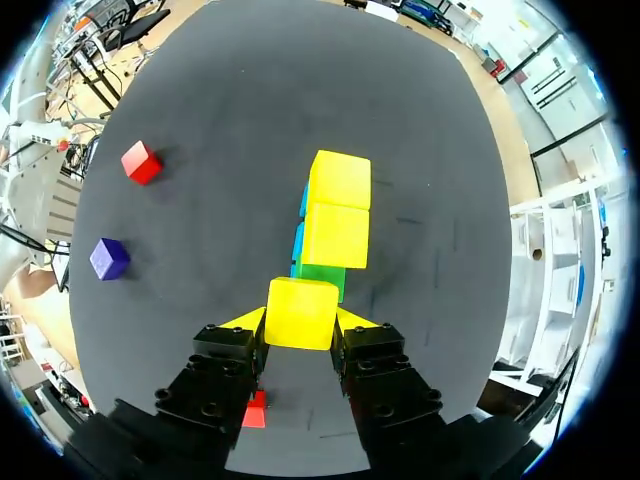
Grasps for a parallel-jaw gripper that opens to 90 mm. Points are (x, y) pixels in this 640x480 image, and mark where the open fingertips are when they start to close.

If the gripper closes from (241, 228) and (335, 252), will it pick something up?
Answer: No

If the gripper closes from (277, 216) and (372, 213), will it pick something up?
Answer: Yes

